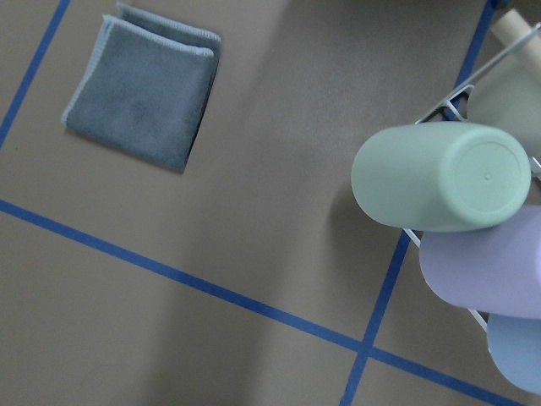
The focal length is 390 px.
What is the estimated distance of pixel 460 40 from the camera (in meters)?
0.373

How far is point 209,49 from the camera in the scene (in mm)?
376

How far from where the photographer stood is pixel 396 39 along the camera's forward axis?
37.6 cm

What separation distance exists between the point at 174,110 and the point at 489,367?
1.208ft

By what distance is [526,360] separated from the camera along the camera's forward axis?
25.5 centimetres

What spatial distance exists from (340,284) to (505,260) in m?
0.161

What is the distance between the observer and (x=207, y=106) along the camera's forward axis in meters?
0.378

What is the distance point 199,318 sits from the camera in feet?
1.180

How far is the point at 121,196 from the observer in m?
0.373

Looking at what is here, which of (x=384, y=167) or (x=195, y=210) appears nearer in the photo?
(x=384, y=167)

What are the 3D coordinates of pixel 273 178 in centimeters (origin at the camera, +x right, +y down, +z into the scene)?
(0.3, -2.2, 36.9)

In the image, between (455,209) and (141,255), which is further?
(141,255)

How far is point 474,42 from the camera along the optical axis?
0.372m

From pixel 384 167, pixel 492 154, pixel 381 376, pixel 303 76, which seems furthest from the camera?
pixel 303 76

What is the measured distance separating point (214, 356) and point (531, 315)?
25.3cm

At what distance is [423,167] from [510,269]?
74 millimetres

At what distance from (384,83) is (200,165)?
0.192 m

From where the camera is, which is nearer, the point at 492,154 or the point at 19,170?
the point at 492,154

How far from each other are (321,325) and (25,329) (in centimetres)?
27.7

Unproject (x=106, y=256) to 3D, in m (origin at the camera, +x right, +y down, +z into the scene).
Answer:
(-0.156, 0.052, 0.369)

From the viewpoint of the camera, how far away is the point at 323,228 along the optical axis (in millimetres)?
362

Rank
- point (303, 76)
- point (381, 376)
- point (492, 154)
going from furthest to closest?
point (303, 76), point (381, 376), point (492, 154)

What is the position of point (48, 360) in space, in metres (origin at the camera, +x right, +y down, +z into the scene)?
(-0.207, 0.148, 0.362)
